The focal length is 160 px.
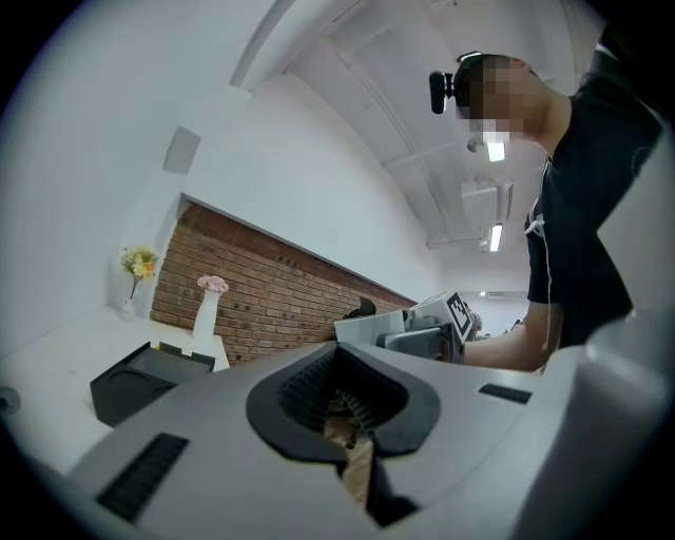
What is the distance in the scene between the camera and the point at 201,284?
0.541 metres

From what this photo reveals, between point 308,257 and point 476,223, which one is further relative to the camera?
point 476,223

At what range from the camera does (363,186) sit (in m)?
1.587

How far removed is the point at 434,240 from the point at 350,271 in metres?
2.710

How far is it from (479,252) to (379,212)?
3.717m

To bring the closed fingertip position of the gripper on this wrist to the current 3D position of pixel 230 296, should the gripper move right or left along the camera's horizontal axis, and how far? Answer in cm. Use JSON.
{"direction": "left", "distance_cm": 66.5}

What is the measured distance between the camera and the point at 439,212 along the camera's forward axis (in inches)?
97.52

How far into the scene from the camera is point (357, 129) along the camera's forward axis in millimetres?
1504

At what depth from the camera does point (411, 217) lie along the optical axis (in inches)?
100.66

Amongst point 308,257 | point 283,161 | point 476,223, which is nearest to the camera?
point 283,161

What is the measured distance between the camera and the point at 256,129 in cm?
80.1

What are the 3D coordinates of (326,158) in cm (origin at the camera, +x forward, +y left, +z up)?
(123.1, 9.8, 97.1)

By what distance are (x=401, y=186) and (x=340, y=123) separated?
4.311 ft

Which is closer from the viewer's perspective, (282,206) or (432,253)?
(282,206)

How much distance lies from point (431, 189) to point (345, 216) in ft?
5.649

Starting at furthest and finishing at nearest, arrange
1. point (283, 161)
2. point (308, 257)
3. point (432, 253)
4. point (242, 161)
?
point (432, 253), point (308, 257), point (283, 161), point (242, 161)

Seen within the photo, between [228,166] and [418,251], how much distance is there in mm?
2938

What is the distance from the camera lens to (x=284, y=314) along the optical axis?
111.8 centimetres

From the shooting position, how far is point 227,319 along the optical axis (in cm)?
84.0

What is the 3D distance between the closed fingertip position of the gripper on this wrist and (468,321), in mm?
189

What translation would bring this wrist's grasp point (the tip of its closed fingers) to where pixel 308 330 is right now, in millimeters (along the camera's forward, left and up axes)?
(1153, 250, -459)

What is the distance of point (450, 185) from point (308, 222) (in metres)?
2.427

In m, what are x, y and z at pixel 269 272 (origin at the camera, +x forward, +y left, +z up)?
(1.046, 0.469, -0.024)

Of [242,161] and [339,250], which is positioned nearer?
[242,161]

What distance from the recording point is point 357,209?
1.505 m

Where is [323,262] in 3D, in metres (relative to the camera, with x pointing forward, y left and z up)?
(1.382, 0.126, 0.062)

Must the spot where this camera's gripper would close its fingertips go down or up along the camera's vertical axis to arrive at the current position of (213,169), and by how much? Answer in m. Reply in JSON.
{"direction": "up", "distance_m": 0.611}
